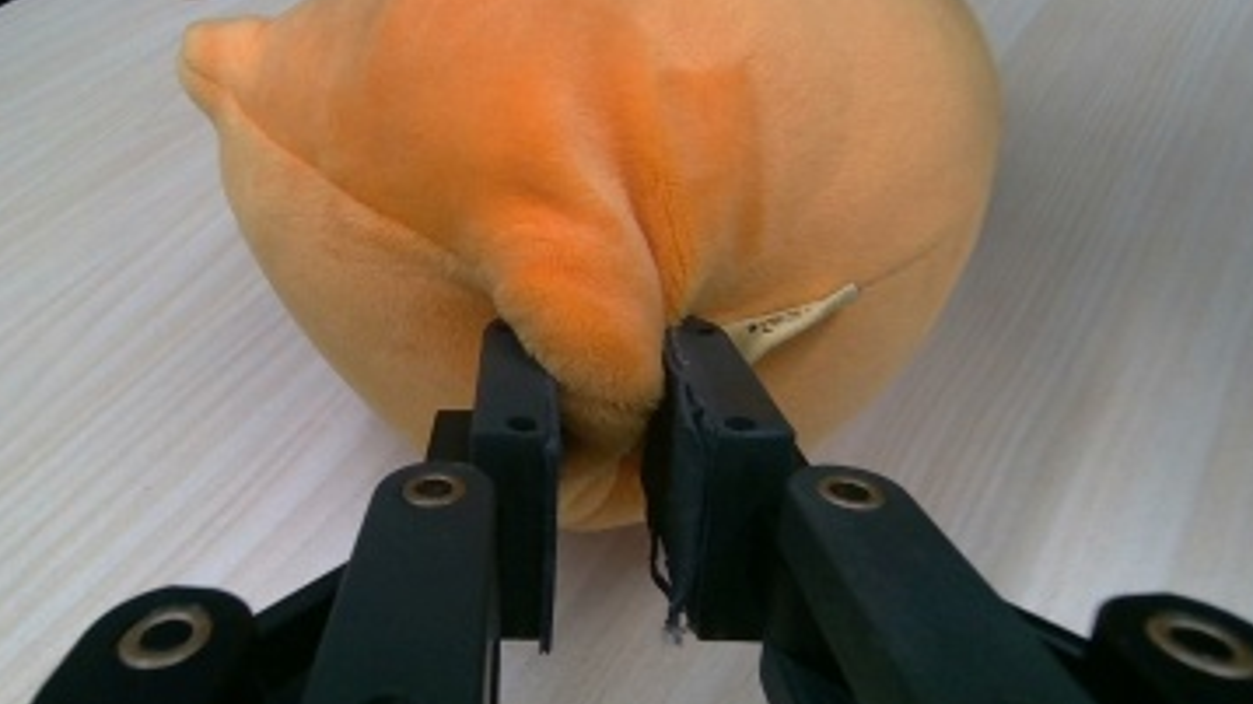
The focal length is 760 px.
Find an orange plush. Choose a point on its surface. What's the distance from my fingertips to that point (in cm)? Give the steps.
Where the fingertips would meet: pixel (604, 379), depth ≈ 11.2 cm
Orange plush: pixel (617, 141), depth ≈ 10.8 cm
Ahead = object depth - fingertip depth = 10.8 - 11.2 = -0.4 cm
Right of the fingertips ≈ 0.1 cm
Down from the fingertips ≈ -3.4 cm
Distance = √(ahead² + right² + down²) = √((-0.4)² + 0.1² + (-3.4)²) = 3.4 cm
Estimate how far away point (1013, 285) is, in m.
0.191
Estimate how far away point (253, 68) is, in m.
0.113
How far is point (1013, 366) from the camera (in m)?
0.176
